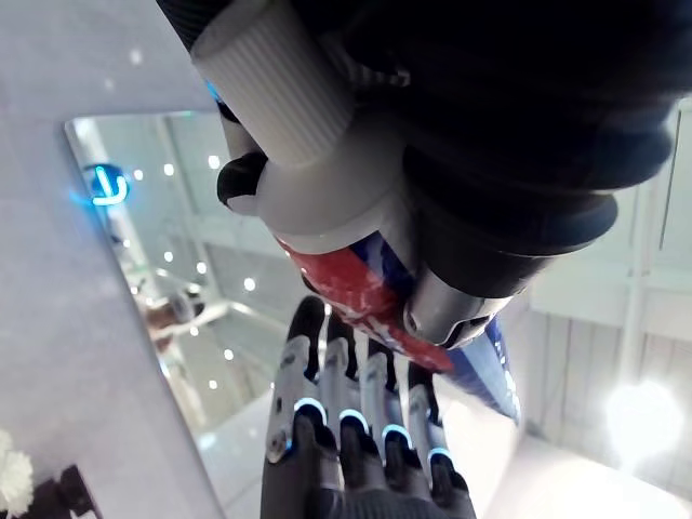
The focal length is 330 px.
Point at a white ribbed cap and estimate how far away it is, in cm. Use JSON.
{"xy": [265, 67], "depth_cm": 6.0}
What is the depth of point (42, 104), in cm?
33.7
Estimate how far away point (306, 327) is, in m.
0.176
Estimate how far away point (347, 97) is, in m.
0.066
